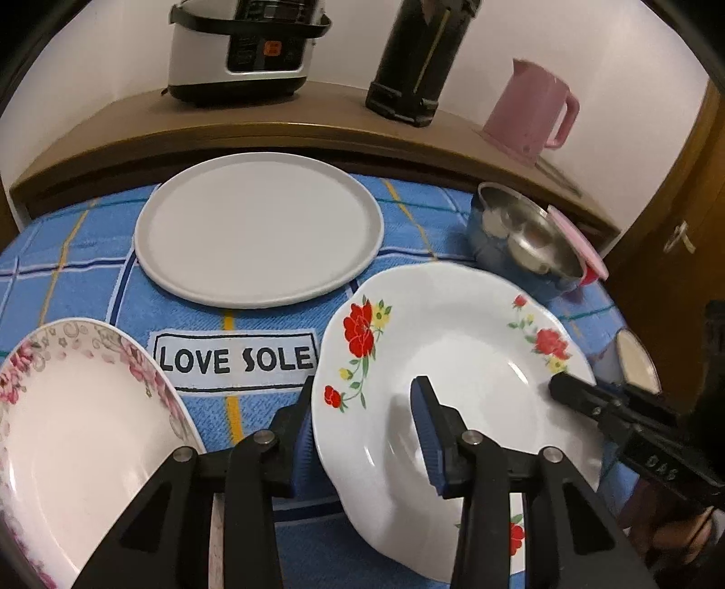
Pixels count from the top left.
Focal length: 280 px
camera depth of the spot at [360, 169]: 303 millimetres
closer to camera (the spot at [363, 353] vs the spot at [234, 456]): the spot at [234, 456]
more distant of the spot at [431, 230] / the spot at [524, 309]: the spot at [431, 230]
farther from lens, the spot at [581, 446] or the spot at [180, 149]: the spot at [180, 149]
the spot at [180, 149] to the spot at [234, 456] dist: 295 millimetres
